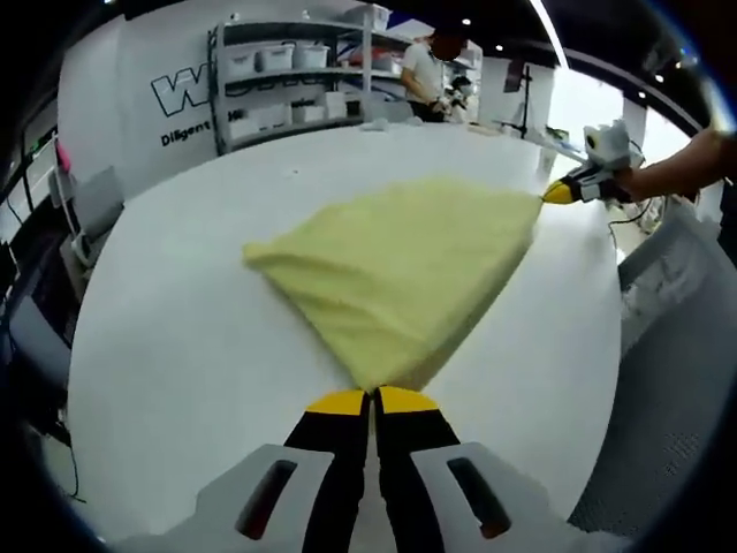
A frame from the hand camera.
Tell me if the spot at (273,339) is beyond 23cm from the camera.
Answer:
no
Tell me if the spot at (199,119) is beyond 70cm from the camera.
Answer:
yes
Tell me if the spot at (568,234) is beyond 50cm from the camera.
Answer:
no
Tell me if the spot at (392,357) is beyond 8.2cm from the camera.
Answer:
yes
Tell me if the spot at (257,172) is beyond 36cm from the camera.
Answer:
yes
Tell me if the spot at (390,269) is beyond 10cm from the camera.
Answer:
yes
